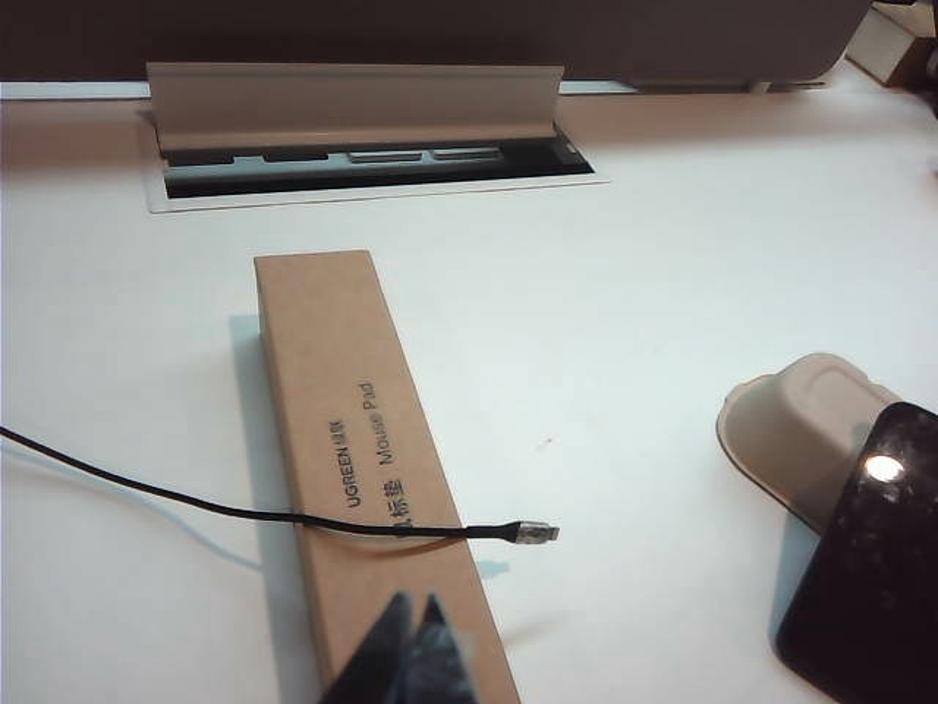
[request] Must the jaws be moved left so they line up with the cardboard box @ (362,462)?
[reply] yes
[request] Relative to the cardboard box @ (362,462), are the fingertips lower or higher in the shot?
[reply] lower
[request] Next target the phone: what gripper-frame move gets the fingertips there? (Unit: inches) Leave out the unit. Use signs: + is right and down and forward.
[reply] [8.1, 8.6, 6.8]
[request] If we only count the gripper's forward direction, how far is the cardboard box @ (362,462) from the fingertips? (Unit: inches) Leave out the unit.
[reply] 6.9
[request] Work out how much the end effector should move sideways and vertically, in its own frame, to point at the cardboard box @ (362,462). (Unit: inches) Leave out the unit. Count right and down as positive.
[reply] [-1.8, 4.4]
